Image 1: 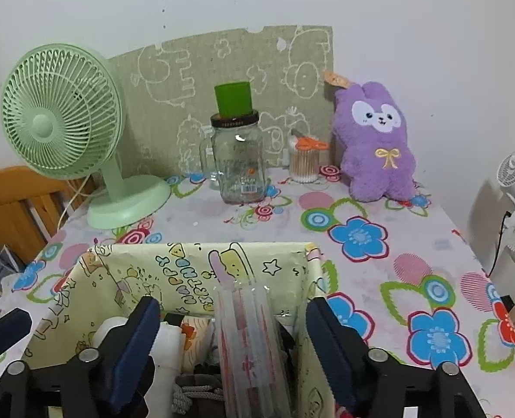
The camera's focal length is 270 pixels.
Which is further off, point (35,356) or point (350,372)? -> Point (35,356)
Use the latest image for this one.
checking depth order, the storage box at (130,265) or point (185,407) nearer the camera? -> Point (185,407)
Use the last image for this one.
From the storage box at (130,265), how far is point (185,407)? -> 0.127 m
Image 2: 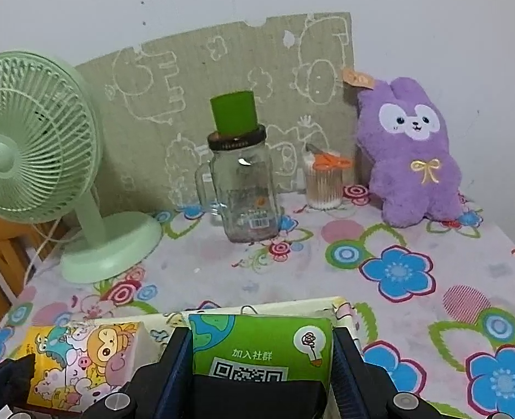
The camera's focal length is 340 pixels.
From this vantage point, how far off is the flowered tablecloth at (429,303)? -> 0.291 m
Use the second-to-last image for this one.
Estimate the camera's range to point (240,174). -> 0.395 m
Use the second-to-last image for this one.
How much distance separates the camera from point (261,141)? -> 0.392 m
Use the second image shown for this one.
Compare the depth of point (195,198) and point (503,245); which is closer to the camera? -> Point (503,245)
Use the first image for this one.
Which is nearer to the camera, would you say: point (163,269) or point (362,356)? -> Point (362,356)
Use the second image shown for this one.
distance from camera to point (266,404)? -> 0.084 m
